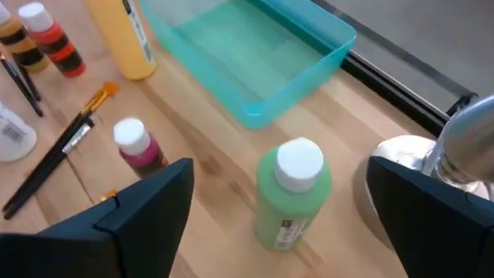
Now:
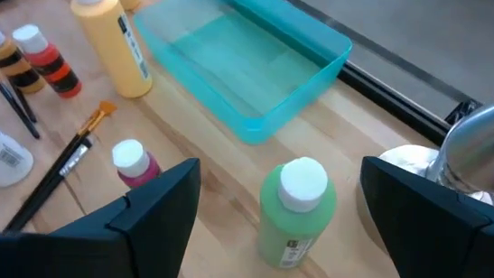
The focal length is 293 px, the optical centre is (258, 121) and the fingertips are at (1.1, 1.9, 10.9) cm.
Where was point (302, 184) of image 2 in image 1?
[298, 163]
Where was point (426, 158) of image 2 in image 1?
[424, 148]
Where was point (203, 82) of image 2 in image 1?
[206, 65]
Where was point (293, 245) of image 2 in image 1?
[287, 225]
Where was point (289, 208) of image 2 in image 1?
[285, 188]
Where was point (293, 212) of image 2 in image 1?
[288, 192]
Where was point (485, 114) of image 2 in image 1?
[485, 103]
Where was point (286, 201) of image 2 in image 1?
[282, 180]
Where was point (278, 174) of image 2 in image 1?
[275, 153]
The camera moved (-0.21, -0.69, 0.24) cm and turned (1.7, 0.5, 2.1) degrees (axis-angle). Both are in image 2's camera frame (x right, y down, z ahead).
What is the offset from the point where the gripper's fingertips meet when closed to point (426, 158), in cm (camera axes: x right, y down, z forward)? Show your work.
In image 1: (424, 148)
Lens distortion: small
With the camera's turn undone = (424, 148) rotated by (-1.7, -0.5, -2.1) degrees = (422, 151)
Disparity in y = 151 - 158 = -7 px, too small to triangulate
Depth ~ 31.5 cm
Right of the camera = (x - centre x) * depth / focal length = (426 - 258) * 31.5 / 293 = 18.1 cm
Down from the camera = (y - centre y) * depth / focal length = (158 - 121) * 31.5 / 293 = 4.0 cm
From the fingertips = (right, down, depth) - fingertips = (18.1, 4.0, 31.5) - (1.1, 1.9, 10.9) = (17.0, 2.1, 20.6) cm
Would the fingertips close on that exact spot? no
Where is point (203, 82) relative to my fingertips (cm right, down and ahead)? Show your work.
In image 1: (206, 65)
Lens distortion: small
With the camera's turn undone = (206, 65) rotated by (-1.7, -0.5, -2.1) degrees = (202, 76)
Disparity in y = 76 - 82 = -6 px, too small to triangulate
Depth ~ 34.1 cm
Right of the camera = (x - centre x) * depth / focal length = (203 - 258) * 34.1 / 293 = -6.4 cm
Down from the camera = (y - centre y) * depth / focal length = (82 - 121) * 34.1 / 293 = -4.5 cm
From the fingertips = (right, down, depth) - fingertips = (-6.4, -4.5, 34.1) - (1.1, 1.9, 10.9) = (-7.5, -6.4, 23.2) cm
Would the fingertips close on that exact spot? no
